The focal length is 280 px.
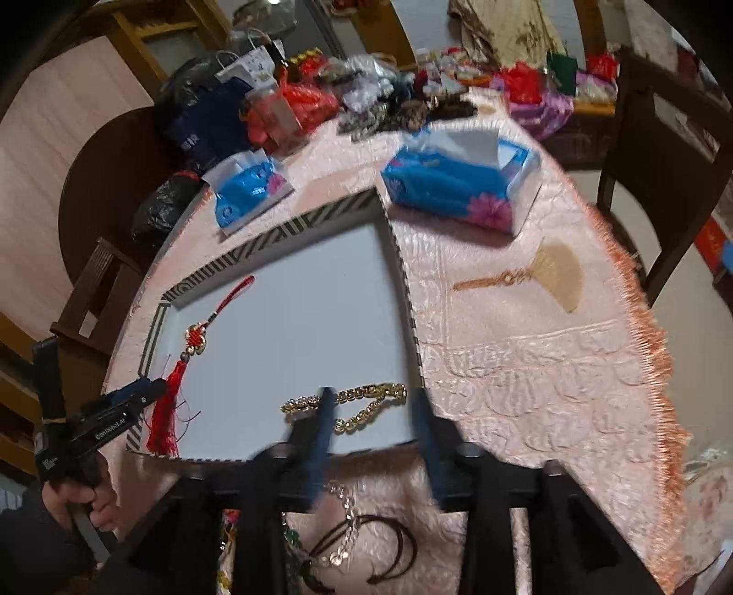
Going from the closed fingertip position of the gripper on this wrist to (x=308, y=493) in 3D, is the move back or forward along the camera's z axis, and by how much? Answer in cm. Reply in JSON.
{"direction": "back", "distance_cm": 6.1}

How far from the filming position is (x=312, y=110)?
19.54 inches

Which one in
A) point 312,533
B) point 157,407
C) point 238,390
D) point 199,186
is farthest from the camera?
point 199,186

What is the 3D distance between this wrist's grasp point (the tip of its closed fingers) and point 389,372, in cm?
6.2

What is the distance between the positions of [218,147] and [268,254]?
63.0 centimetres

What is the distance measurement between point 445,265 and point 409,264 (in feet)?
0.101

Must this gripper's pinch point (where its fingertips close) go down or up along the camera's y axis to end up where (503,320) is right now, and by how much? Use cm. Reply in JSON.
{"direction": "up", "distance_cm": 4.0}

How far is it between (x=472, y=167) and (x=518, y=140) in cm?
20.1

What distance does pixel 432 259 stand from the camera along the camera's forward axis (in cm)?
22.8

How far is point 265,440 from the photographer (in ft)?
0.648

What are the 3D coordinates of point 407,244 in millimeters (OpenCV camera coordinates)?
(35, -73, 247)

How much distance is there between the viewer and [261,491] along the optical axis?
62 millimetres

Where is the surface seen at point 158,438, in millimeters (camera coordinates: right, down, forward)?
(-241, 131, 239)

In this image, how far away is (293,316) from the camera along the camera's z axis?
0.819ft

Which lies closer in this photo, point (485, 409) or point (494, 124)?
point (485, 409)

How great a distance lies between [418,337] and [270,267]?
7.58 inches

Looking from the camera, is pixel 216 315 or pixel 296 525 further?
pixel 216 315

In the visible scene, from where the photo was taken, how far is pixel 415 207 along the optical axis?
0.257 metres

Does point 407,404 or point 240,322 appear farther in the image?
point 240,322

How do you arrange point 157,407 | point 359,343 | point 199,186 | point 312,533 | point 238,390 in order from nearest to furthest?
1. point 312,533
2. point 359,343
3. point 238,390
4. point 157,407
5. point 199,186

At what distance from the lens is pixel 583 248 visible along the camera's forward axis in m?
0.177

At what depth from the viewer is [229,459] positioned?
0.652ft

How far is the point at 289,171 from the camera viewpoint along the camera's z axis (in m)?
0.452

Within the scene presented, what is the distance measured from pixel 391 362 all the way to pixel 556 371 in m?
0.113

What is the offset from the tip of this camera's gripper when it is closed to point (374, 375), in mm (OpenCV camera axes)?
(3, -1, 64)

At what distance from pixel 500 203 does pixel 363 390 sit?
174mm

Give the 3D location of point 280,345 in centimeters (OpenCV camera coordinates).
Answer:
(-7.7, 1.8, 23.8)
